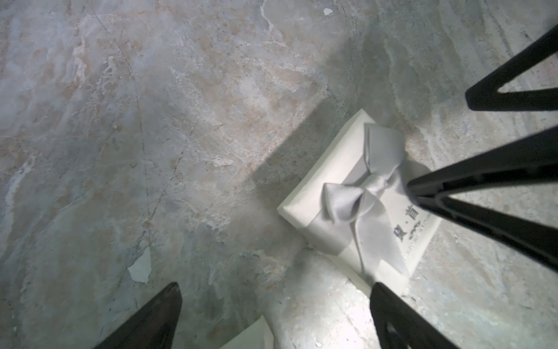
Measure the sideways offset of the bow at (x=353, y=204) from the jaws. right by 37 mm
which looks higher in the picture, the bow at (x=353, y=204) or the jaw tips the bow at (x=353, y=204)
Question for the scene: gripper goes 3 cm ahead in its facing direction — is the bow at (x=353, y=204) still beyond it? no
